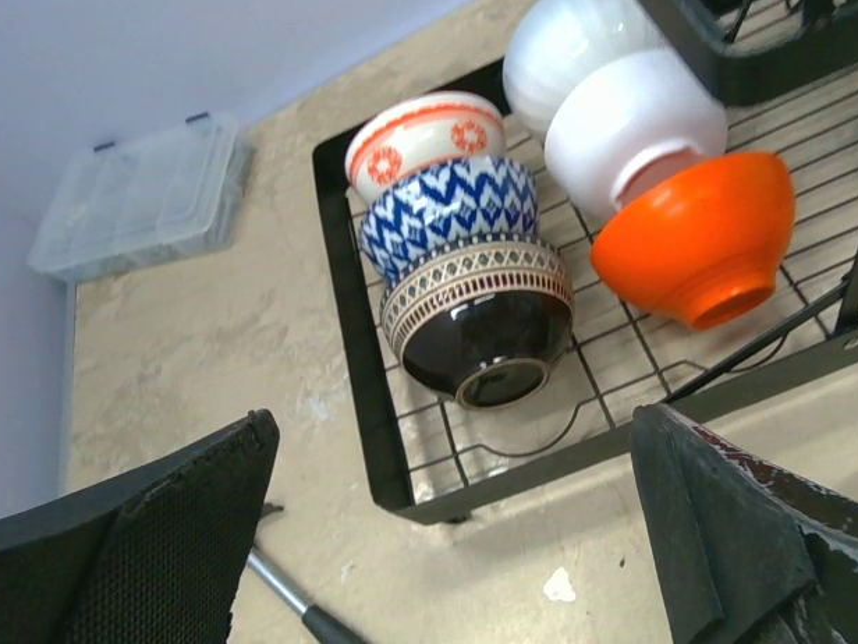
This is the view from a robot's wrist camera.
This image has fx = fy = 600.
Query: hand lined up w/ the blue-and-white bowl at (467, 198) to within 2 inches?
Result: No
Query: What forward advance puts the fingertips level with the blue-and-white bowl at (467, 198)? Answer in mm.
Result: 184
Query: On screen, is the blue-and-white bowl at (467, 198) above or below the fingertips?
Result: Above
